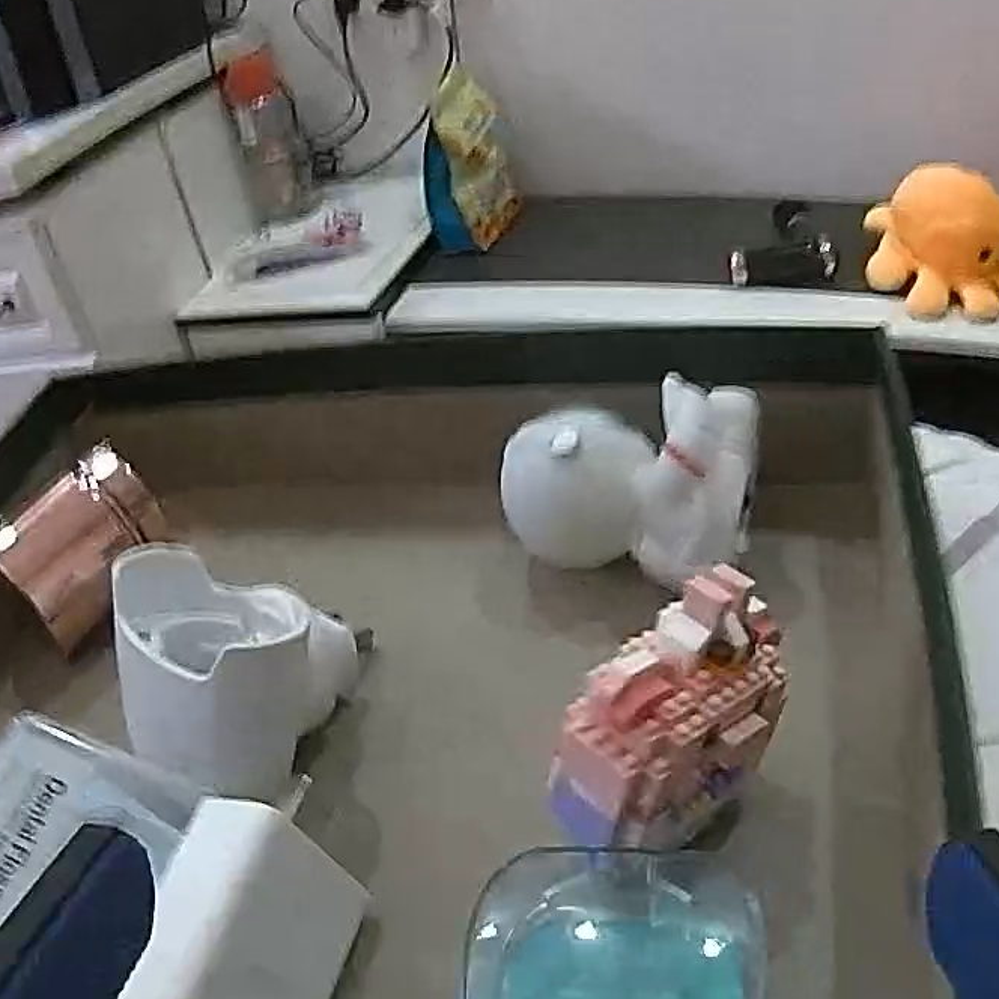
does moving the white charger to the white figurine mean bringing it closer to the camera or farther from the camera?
farther

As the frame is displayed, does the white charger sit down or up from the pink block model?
down

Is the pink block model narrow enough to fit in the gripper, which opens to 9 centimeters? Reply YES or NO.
YES

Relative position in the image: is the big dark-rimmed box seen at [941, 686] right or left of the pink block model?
right

